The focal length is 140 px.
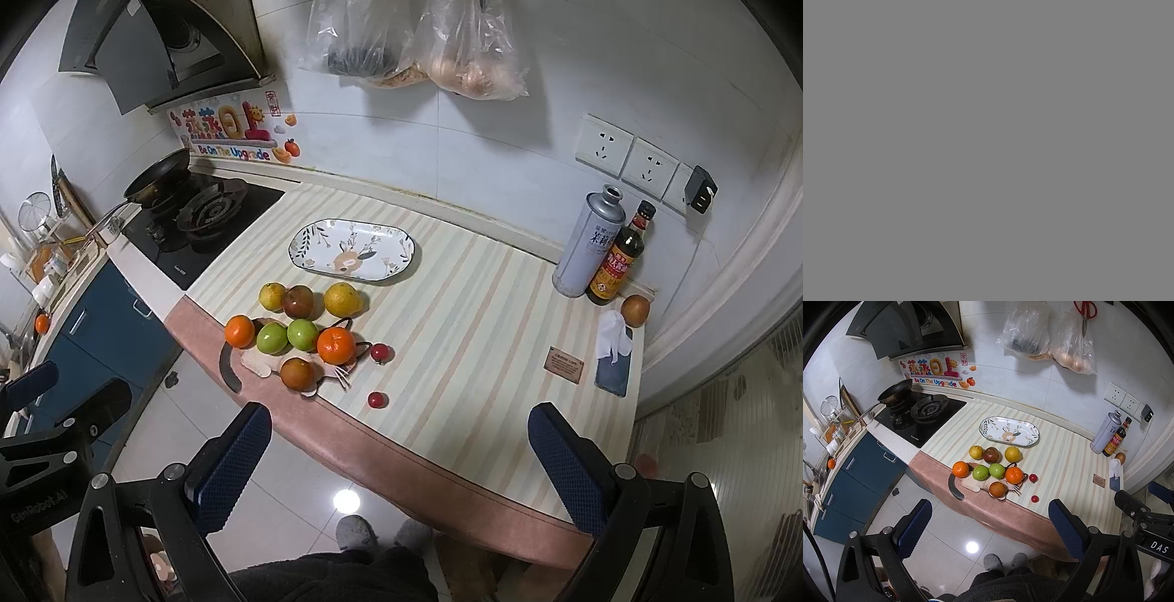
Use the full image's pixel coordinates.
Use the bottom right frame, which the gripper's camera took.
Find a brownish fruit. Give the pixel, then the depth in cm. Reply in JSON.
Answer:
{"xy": [997, 490], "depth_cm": 46.3}

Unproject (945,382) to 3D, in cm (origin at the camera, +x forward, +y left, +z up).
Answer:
(86.2, 31.1, 53.4)

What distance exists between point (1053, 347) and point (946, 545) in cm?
148.5

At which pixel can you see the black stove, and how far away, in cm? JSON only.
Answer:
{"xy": [919, 416], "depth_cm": 73.3}

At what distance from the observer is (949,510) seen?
122.6 cm

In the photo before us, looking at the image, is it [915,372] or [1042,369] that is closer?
[1042,369]

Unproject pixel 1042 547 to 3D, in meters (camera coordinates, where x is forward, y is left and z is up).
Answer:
(0.456, -0.210, -0.355)

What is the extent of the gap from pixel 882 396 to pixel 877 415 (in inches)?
6.89

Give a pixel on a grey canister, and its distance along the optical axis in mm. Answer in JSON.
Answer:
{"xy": [1104, 433], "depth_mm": 478}

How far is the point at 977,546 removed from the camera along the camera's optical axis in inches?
40.91

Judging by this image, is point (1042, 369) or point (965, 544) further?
point (965, 544)

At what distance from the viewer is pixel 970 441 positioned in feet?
2.109

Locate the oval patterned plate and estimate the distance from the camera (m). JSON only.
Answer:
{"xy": [1009, 431], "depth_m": 0.660}

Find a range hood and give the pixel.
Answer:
[900,328]

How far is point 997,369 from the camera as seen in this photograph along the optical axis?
621 mm

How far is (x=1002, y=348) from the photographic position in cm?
51.1

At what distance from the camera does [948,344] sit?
1.680 ft

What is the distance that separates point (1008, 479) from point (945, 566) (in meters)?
1.066

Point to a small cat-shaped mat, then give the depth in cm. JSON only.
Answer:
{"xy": [974, 485], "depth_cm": 52.3}

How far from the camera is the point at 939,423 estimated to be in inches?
28.67

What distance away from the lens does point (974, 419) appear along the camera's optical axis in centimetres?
73.0

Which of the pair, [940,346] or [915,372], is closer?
[940,346]

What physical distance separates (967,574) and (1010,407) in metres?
1.307
